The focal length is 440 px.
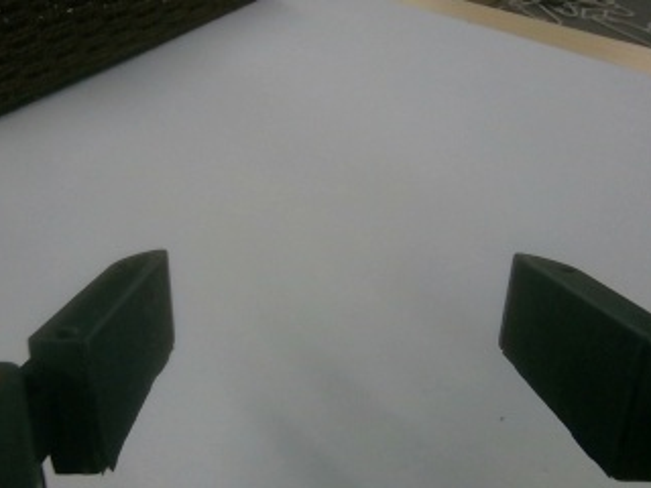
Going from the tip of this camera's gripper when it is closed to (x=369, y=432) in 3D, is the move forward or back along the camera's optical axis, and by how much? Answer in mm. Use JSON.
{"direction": "forward", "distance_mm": 68}

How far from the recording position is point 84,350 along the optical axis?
6.2 cm

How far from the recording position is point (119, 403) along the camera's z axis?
7.2cm

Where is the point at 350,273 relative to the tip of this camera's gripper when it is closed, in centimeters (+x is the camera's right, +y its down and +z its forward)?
(1.2, 0.9, 11.9)

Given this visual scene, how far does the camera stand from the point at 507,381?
19.6 centimetres

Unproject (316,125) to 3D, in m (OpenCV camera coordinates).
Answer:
(-0.007, -0.085, 0.316)

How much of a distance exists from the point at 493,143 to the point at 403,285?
13.8cm

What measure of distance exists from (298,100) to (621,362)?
30.2 centimetres

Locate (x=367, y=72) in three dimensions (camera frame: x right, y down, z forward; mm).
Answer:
(34, -141, 366)

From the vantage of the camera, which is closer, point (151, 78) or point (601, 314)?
point (601, 314)

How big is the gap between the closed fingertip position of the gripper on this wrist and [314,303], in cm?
11.0

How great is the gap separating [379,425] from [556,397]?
0.354 feet

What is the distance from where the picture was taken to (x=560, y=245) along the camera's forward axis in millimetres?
247

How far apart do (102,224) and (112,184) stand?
0.035 m

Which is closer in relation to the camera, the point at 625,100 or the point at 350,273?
the point at 350,273

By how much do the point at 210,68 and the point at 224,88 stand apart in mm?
36

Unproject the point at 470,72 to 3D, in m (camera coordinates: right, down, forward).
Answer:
(0.117, -0.139, 0.365)

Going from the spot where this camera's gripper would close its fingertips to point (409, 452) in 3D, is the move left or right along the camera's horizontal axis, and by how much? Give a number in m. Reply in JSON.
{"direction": "right", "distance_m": 0.032}

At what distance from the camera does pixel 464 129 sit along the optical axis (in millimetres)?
314

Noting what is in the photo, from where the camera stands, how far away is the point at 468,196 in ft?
0.885

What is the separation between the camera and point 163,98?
13.33 inches

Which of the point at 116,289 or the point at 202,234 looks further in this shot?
the point at 202,234

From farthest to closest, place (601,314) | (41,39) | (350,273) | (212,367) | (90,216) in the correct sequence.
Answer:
1. (41,39)
2. (90,216)
3. (350,273)
4. (212,367)
5. (601,314)

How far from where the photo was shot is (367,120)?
32.0 centimetres

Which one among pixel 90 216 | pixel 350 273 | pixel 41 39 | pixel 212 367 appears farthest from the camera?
pixel 41 39

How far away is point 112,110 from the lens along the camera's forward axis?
1.071 ft

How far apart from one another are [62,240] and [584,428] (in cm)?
25.6
